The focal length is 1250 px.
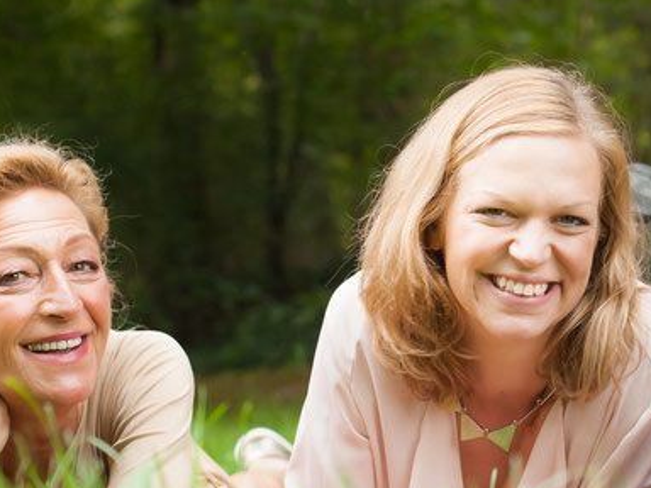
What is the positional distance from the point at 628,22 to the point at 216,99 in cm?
398

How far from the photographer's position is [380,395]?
344 centimetres

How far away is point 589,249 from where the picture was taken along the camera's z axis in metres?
3.20

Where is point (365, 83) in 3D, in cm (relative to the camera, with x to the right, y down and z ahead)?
(38, -150, 1188)

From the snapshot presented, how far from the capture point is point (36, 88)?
11823 millimetres

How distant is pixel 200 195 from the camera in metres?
12.1

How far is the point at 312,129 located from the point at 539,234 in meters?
9.10

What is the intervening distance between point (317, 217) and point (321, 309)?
4.55 feet

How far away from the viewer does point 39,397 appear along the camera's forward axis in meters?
3.21

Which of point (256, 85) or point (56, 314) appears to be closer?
point (56, 314)

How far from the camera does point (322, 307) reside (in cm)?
1163

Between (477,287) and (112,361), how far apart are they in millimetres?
1024

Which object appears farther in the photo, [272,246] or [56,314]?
[272,246]

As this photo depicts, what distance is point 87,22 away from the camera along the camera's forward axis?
40.6ft

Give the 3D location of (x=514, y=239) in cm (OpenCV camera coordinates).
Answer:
(47, -1, 310)

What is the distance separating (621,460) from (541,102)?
3.39 ft

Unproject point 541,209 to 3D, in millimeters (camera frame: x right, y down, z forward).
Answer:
(542, -88, 3120)

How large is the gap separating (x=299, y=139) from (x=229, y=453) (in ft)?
23.8

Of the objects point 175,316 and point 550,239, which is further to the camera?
point 175,316

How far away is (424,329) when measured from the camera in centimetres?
331

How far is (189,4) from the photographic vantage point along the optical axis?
12578 mm
